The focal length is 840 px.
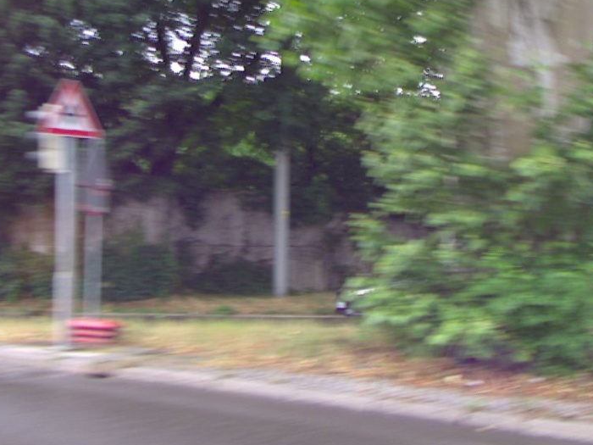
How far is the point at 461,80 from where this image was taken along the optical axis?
905 centimetres

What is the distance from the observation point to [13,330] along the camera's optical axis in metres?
12.6

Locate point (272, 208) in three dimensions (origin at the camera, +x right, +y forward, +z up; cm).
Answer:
(-70, 2364, 37)

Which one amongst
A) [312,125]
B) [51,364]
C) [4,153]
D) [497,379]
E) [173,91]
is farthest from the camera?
[312,125]

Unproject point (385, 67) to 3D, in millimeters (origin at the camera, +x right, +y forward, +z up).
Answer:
(936, 9204, 1589)

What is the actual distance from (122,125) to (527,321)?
13.1 meters

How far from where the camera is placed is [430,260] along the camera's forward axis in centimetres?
949

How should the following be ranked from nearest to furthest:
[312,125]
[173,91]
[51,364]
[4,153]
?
[51,364]
[4,153]
[173,91]
[312,125]

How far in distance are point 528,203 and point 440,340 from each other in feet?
5.59

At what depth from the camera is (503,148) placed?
9.64 metres

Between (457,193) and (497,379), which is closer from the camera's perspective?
(497,379)

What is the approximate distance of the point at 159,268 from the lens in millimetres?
20660

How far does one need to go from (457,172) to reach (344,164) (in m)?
14.6

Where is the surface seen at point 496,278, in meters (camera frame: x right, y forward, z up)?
(2.04, 8.99, -0.56)

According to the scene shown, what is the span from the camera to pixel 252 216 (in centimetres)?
2368

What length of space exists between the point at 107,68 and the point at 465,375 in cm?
1404

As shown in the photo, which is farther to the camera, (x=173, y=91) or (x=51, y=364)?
(x=173, y=91)

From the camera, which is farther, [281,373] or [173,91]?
[173,91]

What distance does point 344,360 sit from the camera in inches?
377

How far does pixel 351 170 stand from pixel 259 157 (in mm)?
2884

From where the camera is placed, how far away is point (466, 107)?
911cm

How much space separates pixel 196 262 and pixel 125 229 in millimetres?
2950

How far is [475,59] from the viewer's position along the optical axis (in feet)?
28.4
